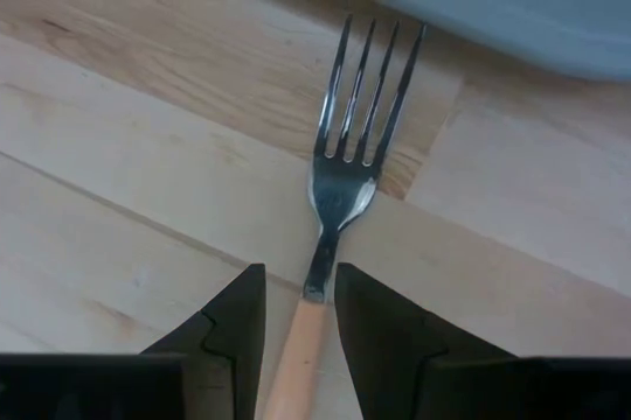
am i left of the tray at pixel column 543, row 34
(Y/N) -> Y
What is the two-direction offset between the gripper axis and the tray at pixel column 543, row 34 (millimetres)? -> Move the gripper 58 mm right and 64 mm up.
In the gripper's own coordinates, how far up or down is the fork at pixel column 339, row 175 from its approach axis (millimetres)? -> Go 22 mm up.
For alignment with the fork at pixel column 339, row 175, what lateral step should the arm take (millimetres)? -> About 15 mm right.
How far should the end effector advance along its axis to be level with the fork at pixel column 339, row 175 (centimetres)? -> I'd say 3.0 cm.
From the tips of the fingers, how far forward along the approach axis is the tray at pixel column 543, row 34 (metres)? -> That'd be 0.007 m.
